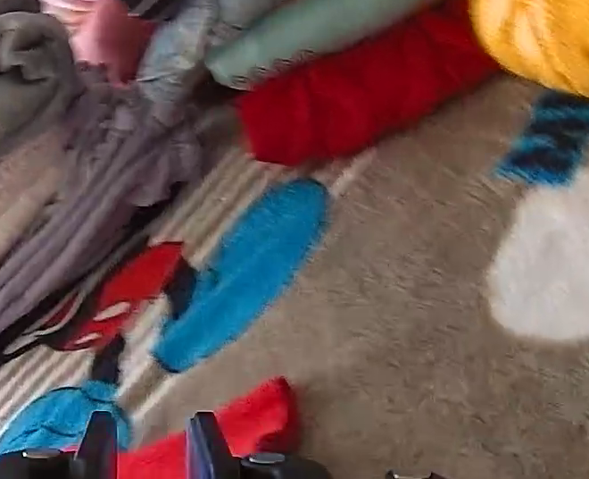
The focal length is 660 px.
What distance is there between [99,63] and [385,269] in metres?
0.264

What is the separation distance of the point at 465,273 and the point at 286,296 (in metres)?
0.076

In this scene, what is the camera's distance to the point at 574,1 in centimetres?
17.7

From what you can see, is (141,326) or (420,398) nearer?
(420,398)

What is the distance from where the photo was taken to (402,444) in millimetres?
165

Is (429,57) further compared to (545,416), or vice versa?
(429,57)

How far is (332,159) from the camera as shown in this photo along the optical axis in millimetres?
306

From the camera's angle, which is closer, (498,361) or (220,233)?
(498,361)

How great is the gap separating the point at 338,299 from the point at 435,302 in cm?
4.1

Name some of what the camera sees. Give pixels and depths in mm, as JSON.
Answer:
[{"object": "red sweater", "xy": [246, 418], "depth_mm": 194}, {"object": "blanket", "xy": [514, 427], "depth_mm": 148}]

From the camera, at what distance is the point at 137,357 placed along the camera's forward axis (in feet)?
0.946

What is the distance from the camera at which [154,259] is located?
14.24 inches

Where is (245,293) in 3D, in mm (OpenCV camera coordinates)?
(-20, 22, 269)

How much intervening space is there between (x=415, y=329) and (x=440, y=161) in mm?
81

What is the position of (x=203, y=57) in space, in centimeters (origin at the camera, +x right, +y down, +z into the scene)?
(-3.9, -8.3, 29.5)

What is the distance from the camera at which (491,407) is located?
157mm

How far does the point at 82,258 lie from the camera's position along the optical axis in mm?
401

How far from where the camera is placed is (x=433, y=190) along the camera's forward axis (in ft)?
0.784
